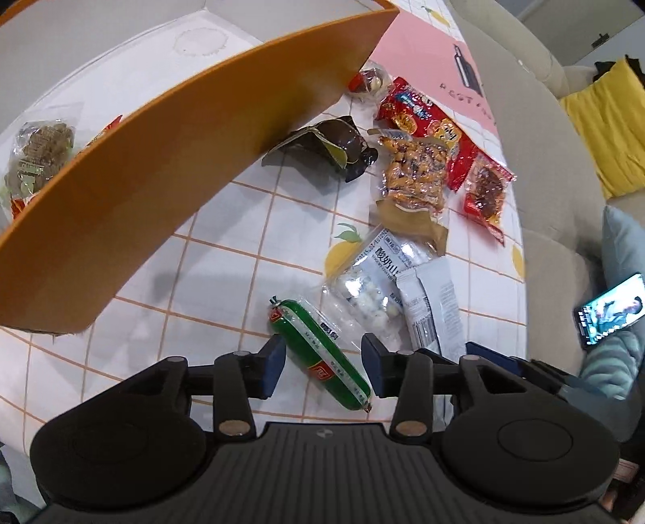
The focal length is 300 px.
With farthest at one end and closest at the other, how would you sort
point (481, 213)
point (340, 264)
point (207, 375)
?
point (481, 213), point (340, 264), point (207, 375)

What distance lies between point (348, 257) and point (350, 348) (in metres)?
0.065

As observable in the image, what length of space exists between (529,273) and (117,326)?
17.27 inches

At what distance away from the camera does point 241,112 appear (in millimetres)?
127

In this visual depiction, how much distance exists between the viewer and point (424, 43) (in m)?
0.370

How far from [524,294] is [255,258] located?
29.8 cm

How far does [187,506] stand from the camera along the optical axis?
0.117ft

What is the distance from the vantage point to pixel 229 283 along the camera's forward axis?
0.183 m

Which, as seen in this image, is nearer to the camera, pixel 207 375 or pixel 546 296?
pixel 207 375

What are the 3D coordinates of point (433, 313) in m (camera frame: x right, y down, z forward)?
(0.080, 0.031, 0.209)

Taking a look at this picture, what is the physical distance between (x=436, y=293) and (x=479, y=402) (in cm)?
15.6

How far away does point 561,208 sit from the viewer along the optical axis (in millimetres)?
416

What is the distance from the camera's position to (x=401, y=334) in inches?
8.55

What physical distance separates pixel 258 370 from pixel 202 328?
0.287 feet

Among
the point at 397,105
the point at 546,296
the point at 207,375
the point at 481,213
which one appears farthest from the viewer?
the point at 546,296

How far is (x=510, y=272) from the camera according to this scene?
0.291 m

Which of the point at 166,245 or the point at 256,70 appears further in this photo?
the point at 166,245

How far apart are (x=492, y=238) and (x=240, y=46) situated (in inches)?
13.00

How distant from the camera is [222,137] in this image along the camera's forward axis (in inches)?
5.21

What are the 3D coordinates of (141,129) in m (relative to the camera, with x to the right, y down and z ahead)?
(-0.059, -0.045, 0.076)

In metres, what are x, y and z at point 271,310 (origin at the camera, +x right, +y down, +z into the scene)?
(-0.032, 0.024, 0.179)

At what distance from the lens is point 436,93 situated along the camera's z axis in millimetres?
330

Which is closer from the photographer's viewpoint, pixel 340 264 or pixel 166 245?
pixel 166 245
